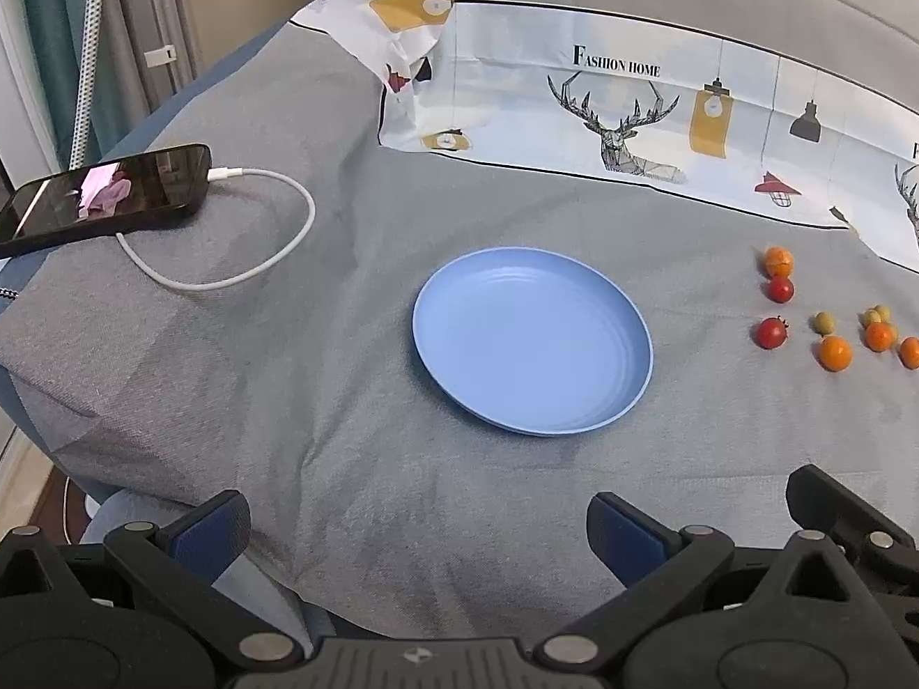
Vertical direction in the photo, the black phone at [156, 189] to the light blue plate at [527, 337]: down.
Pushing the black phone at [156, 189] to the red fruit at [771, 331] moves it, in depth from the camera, farther
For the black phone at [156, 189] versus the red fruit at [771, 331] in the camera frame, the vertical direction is up.
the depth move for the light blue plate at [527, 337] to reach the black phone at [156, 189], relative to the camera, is closer
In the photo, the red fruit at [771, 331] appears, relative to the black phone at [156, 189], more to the right.
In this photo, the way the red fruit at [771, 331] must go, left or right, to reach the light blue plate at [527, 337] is left.
